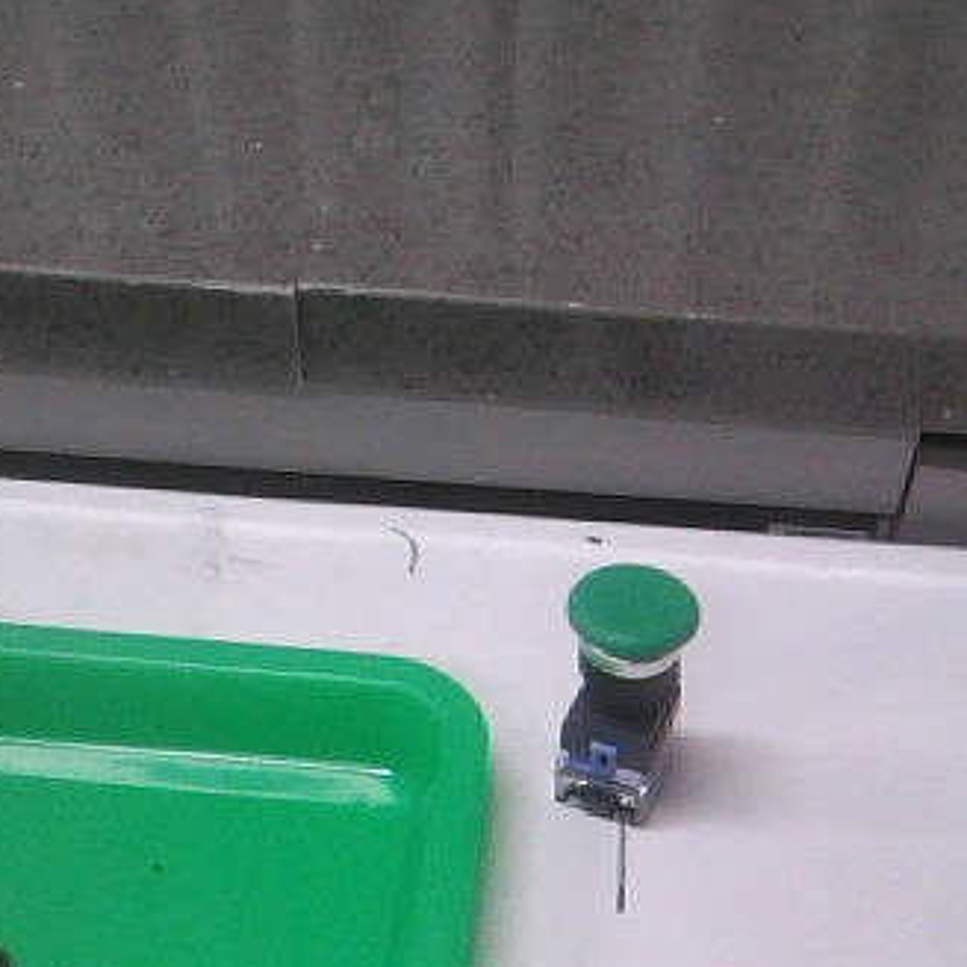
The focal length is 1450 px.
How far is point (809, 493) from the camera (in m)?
0.56
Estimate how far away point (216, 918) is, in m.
0.41
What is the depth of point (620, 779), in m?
0.44
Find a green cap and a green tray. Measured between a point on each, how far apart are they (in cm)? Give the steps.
Green cap: at (632, 611), depth ≈ 41.0 cm
Green tray: at (219, 841), depth ≈ 43.6 cm
Offset in the image plane ≈ 13.9 cm
Depth offset = 43.6 - 41.0 = 2.6 cm
Distance = √(offset in the image plane² + depth offset²) = √(13.9² + 2.6²) = 14.1 cm
